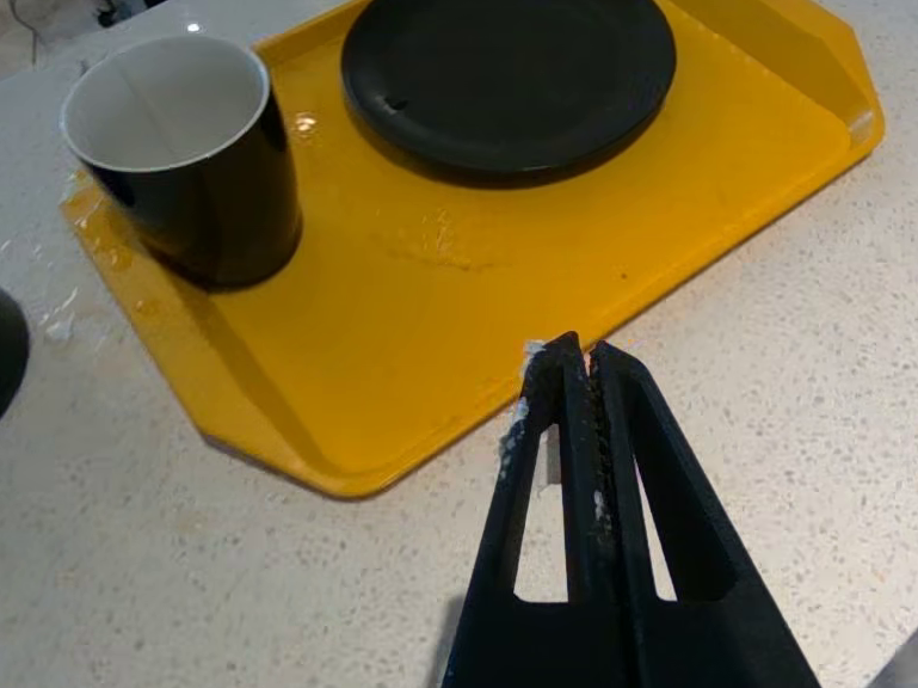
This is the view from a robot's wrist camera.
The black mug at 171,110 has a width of 82 mm.
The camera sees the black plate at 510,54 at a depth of 480 mm.
